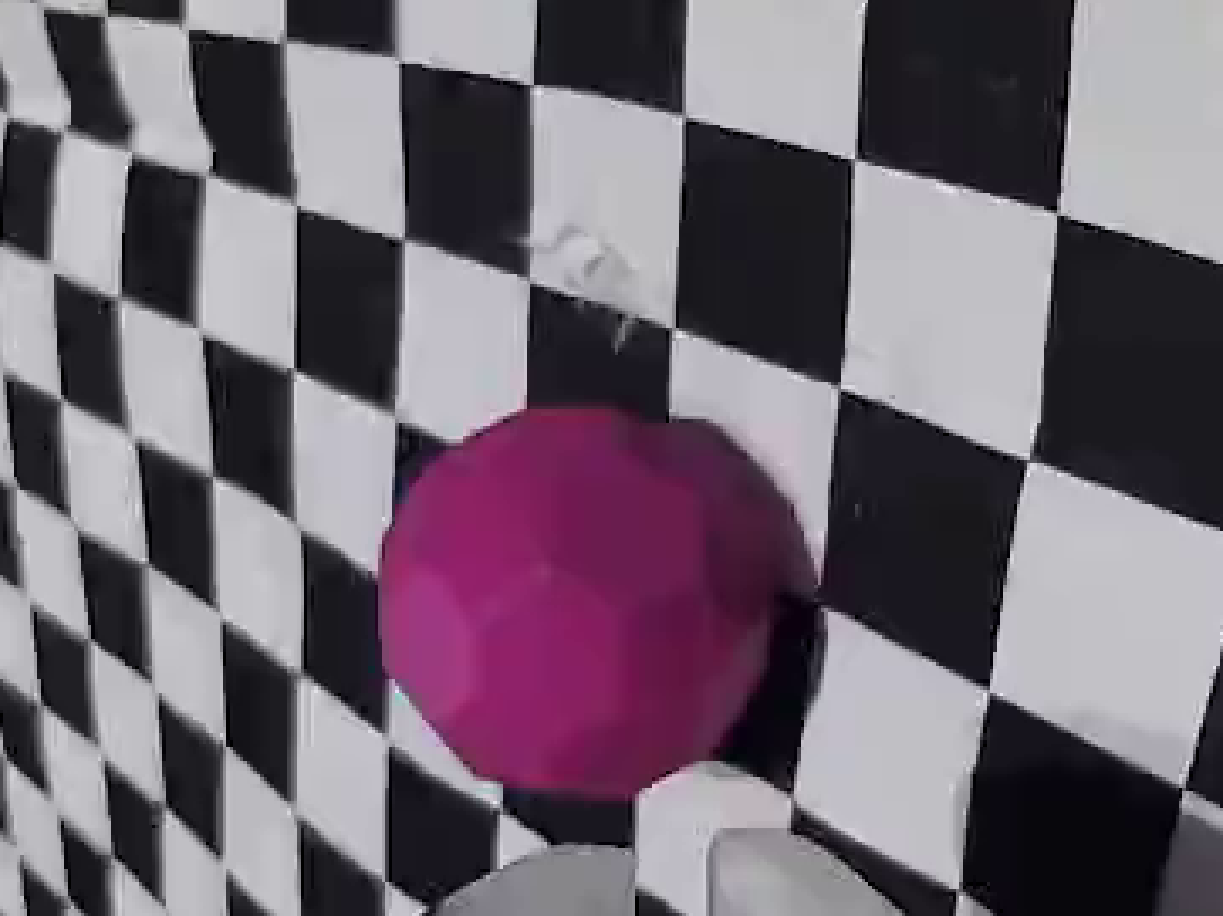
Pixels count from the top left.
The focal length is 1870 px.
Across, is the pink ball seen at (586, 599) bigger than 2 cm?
yep
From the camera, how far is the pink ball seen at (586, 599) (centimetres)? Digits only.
14.5
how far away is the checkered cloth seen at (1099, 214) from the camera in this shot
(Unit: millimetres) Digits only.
131
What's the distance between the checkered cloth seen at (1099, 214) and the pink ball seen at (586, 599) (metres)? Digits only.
0.050
